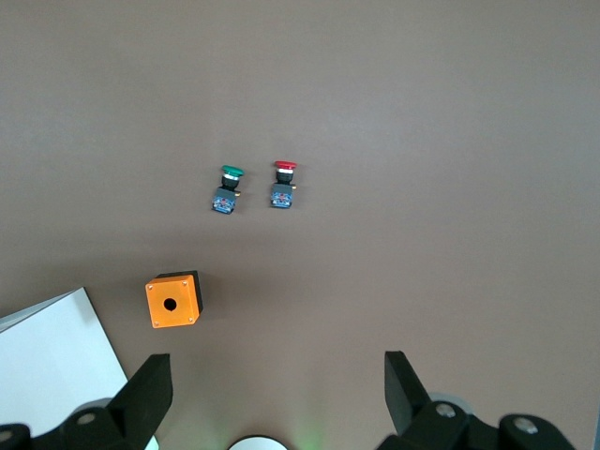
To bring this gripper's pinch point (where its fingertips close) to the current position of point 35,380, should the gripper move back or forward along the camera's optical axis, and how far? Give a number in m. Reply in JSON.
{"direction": "forward", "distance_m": 0.316}

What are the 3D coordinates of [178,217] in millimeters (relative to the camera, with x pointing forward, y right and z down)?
(647, -220, -17)

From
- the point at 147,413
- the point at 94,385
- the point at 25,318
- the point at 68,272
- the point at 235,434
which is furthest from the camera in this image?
the point at 235,434

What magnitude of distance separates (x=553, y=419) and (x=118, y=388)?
0.850 meters

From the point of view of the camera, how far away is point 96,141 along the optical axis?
0.623 meters

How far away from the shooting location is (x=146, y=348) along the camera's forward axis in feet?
2.241

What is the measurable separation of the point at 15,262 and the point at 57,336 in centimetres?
20.6

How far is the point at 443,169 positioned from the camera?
0.645 metres

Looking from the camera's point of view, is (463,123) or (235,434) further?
(235,434)

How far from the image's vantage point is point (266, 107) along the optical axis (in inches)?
24.45

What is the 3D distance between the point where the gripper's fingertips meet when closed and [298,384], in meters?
0.594

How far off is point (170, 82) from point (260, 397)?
0.603m

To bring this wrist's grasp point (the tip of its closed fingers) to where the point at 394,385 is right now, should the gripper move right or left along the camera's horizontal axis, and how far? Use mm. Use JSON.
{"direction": "right", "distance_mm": 45}

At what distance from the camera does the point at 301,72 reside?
61.3cm

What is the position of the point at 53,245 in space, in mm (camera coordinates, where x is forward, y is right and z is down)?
(649, -448, 34)

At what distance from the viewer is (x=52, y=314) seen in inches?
21.85

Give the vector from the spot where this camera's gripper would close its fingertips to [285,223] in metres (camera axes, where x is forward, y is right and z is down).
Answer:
(0.489, -0.019, -0.065)

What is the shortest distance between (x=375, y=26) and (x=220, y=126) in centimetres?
31.0

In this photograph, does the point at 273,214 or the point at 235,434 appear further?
the point at 235,434

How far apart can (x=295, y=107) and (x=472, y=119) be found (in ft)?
1.015

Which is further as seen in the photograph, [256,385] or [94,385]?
[256,385]

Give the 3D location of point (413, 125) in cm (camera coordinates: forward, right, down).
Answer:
(63.1, 19.5, -17.7)

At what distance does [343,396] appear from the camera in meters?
0.709

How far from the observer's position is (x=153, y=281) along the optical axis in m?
0.616

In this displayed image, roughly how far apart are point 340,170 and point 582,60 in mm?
456

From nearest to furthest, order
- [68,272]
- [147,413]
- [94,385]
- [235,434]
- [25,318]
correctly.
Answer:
1. [147,413]
2. [25,318]
3. [94,385]
4. [68,272]
5. [235,434]

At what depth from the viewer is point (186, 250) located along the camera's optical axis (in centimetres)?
65.7
